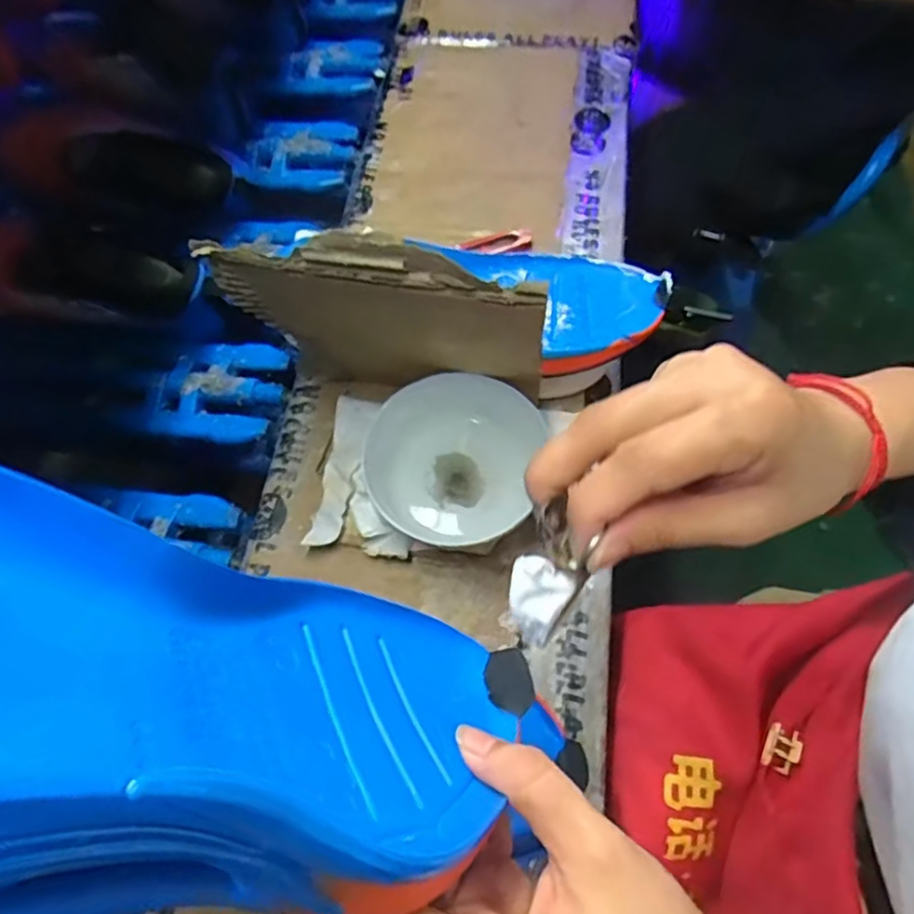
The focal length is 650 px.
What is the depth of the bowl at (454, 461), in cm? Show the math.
Opposite edges: (364, 445), (544, 444)
Actual size ≈ 11.4 cm
Size in pixels = √((544 − 364)² + (445 − 444)²) = 180 px
Distance = focal length × actual size ÷ size in pixels = 650 × 11.4 ÷ 180 = 41.2 cm
